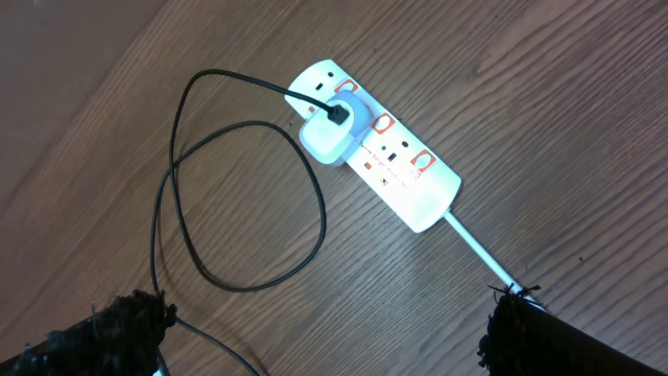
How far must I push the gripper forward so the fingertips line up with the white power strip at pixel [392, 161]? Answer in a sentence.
Depth-wise, along the approach, the white power strip at pixel [392, 161] lies in front of the fingers by 231 millimeters.
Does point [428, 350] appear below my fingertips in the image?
Yes.
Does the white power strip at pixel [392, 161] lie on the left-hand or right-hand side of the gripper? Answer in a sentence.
Relative to the end effector, the white power strip at pixel [392, 161] falls on the right.
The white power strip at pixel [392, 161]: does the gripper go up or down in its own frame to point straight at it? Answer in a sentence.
For pointing at the white power strip at pixel [392, 161], the required vertical shift in the tool frame is down.
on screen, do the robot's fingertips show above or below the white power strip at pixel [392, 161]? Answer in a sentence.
In the picture, the robot's fingertips are below the white power strip at pixel [392, 161].
